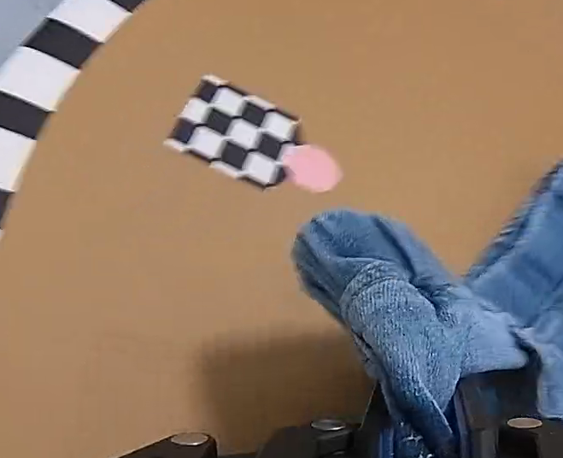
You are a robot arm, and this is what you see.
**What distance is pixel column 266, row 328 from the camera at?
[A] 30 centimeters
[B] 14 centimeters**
A

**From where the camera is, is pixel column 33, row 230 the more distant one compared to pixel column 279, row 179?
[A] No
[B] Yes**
A

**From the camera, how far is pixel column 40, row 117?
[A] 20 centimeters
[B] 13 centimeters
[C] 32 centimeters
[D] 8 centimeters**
C

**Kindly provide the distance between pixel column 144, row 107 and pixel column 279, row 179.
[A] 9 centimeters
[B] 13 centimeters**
A

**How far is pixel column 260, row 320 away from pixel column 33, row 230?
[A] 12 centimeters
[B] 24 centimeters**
A

